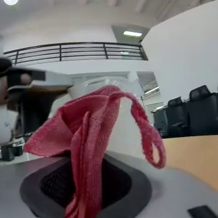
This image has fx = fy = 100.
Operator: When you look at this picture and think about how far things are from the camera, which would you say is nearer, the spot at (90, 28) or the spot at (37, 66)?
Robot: spot at (37, 66)
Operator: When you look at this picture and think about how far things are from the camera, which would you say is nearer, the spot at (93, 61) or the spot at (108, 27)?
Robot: spot at (93, 61)
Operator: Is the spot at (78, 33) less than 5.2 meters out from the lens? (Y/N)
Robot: Y
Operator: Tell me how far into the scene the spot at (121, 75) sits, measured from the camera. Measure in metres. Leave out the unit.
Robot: 3.27
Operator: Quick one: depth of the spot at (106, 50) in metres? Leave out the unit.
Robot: 3.36
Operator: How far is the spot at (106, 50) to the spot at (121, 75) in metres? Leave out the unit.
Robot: 1.12
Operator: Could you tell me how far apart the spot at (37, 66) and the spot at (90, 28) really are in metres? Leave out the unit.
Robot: 2.76
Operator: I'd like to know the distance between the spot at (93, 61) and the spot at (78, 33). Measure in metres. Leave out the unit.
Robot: 1.66
